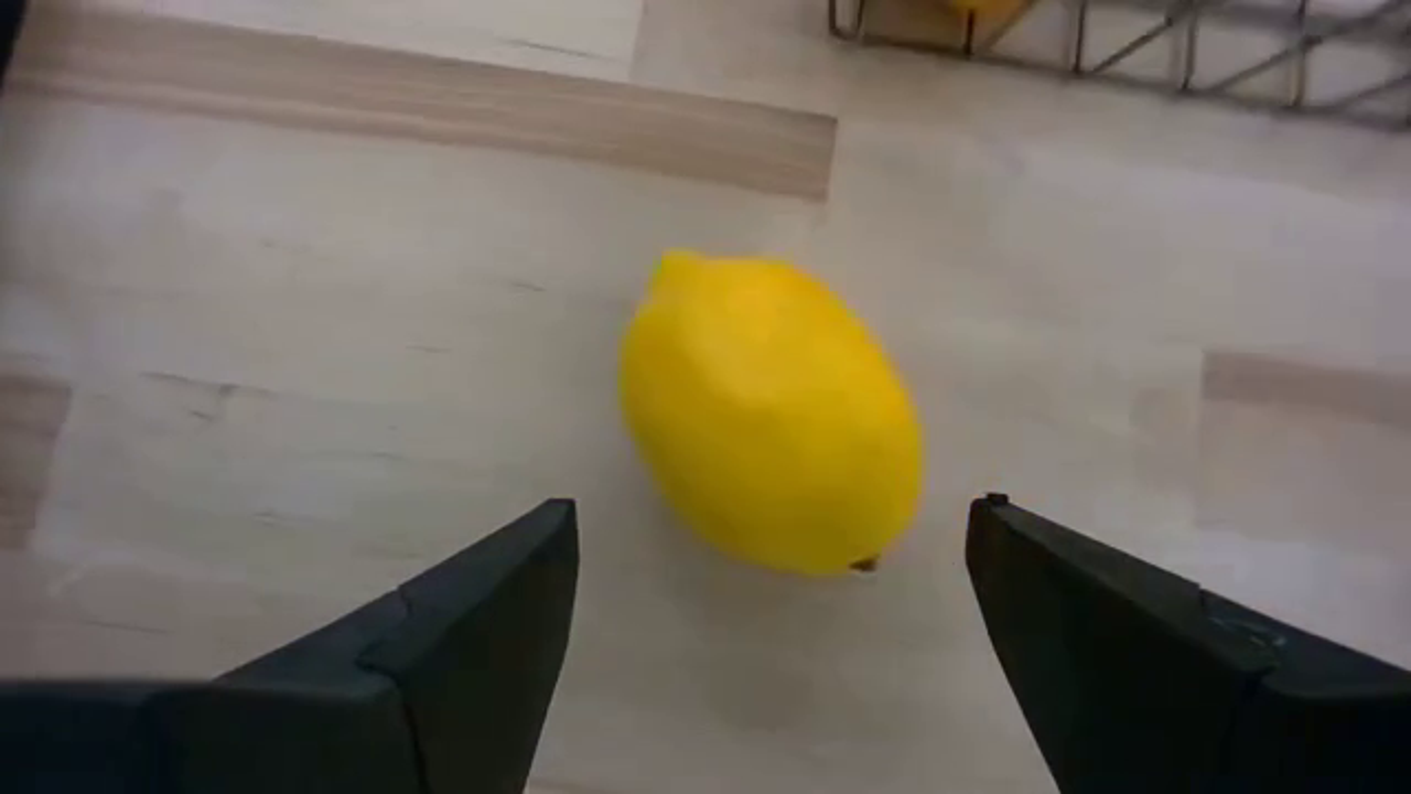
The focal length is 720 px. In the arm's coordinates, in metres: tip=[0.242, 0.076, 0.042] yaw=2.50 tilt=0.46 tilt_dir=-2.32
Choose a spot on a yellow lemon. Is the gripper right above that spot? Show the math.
Yellow lemon: pixel (768, 415)
Where the gripper would land: (765, 522)
Offset right in the image ≈ 0.000 m
Offset up in the image ≈ 0.018 m
Image right, in the arm's axes = (cos(yaw), sin(yaw)) = (cos(2.50), sin(2.50)) = (-0.801, 0.598)
Image up, in the arm's axes = (-sin(yaw), cos(yaw)) = (-0.598, -0.801)
Move = offset right × image right + offset up × image up = 0.000 × (-0.801, 0.598) + 0.018 × (-0.598, -0.801) = (-0.011, -0.014) m
Target = tip + move = (0.242, 0.076) + (-0.011, -0.014) = (0.231, 0.062) m
Distance to move = √((-0.011)² + (-0.014)²) = 0.018 m
Lined up (within 0.02 m)? 0.018 < 0.02, so yes
